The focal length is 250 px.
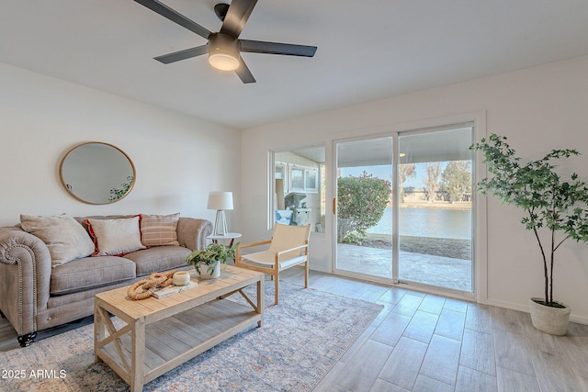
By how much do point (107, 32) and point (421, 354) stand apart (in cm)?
344

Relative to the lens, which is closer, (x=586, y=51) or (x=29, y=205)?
(x=586, y=51)

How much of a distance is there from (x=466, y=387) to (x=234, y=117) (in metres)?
4.12

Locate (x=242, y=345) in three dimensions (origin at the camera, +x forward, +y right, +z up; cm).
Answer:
(194, -40, -114)

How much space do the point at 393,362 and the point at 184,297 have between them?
4.90 feet

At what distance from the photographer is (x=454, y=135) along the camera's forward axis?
2992 mm

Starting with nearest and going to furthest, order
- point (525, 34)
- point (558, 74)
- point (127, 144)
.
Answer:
point (525, 34) → point (558, 74) → point (127, 144)

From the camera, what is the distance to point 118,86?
3014 millimetres

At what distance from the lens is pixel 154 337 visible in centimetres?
186

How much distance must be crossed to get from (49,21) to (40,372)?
2.45 m

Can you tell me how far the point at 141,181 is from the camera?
3.52 meters

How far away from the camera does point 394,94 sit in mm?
3207

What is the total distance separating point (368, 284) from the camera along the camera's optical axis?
332 centimetres

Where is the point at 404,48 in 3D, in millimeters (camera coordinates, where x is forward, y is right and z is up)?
(2219, 963, 1287)

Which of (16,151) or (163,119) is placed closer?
(16,151)

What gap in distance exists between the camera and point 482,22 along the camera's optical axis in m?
1.89

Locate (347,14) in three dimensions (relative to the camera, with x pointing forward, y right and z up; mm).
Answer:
(1824, 385, 1301)

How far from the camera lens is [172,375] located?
63.6 inches

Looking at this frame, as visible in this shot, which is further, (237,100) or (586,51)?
(237,100)

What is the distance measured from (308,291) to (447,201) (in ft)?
6.49

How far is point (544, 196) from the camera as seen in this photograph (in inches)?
86.4

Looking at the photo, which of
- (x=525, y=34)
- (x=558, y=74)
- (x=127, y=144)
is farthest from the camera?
(x=127, y=144)

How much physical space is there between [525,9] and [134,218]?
4095 mm
